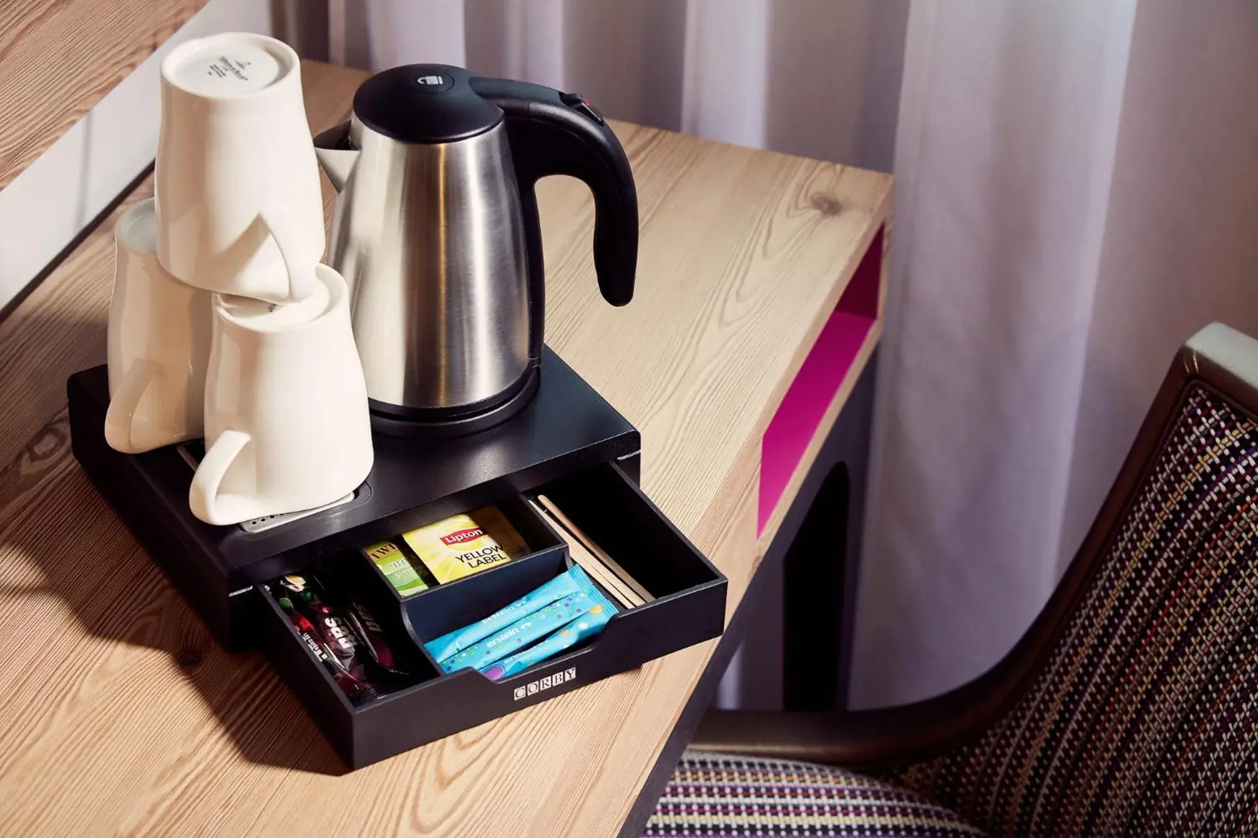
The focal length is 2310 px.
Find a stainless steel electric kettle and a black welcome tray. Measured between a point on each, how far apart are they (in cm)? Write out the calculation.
Stainless steel electric kettle: at (463, 233), depth ≈ 122.6 cm
Black welcome tray: at (409, 500), depth ≈ 124.3 cm
Difference in the image plane ≈ 14.5 cm
Depth difference = 124.3 − 122.6 = 1.7 cm
Total distance = √(difference in the image plane² + depth difference²) = √(14.5² + 1.7²) = 14.6 cm
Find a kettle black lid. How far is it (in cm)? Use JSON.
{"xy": [424, 105], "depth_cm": 120.1}
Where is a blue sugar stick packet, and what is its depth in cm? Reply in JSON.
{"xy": [526, 629], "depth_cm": 122.3}
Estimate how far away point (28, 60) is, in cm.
131.1
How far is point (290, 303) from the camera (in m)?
1.180
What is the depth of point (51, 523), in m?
1.301
